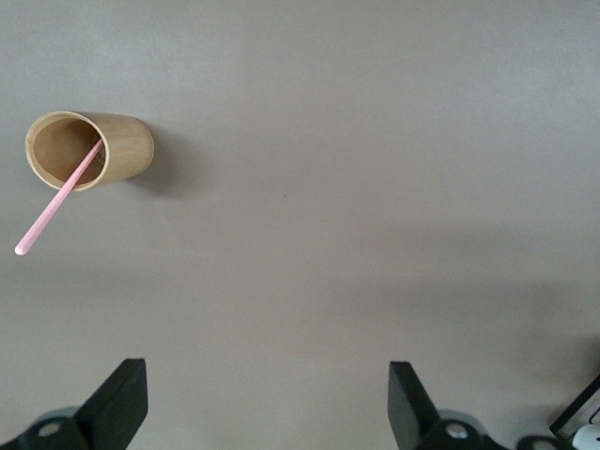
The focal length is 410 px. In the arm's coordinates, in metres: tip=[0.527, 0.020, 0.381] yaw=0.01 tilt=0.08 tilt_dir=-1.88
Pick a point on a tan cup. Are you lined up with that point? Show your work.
Tan cup: pixel (61, 136)
Going straight down, the gripper lands at: (295, 211)
Error right in the image ≈ -0.252 m
Error up in the image ≈ 0.098 m
Image right, in the arm's axes = (cos(yaw), sin(yaw)) = (cos(0.01), sin(0.01)) = (1.000, 0.010)
Image up, in the arm's axes = (-sin(yaw), cos(yaw)) = (-0.010, 1.000)
Move = error right × image right + error up × image up = -0.252 × (1.000, 0.010) + 0.098 × (-0.010, 1.000) = (-0.253, 0.095) m
New position = tip + move = (0.527, 0.020) + (-0.253, 0.095) = (0.274, 0.115) m
Length of the move = √((-0.253)² + 0.095²) = 0.270 m
Lined up (within 0.02 m)? 0.270 ≥ 0.02, so no
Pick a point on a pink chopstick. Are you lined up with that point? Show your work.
Pink chopstick: pixel (26, 243)
Going straight down, the gripper lands at: (295, 211)
Error right in the image ≈ -0.224 m
Error up in the image ≈ 0.007 m, ignoring height (the point only appears below the landing spot because of the viewpoint)
Image right, in the arm's axes = (cos(yaw), sin(yaw)) = (cos(0.01), sin(0.01)) = (1.000, 0.010)
Image up, in the arm's axes = (-sin(yaw), cos(yaw)) = (-0.010, 1.000)
Move = error right × image right + error up × image up = -0.224 × (1.000, 0.010) + 0.007 × (-0.010, 1.000) = (-0.224, 0.005) m
New position = tip + move = (0.527, 0.020) + (-0.224, 0.005) = (0.303, 0.025) m
Length of the move = √((-0.224)² + 0.005²) = 0.224 m
Lined up (within 0.02 m)? 0.224 ≥ 0.02, so no
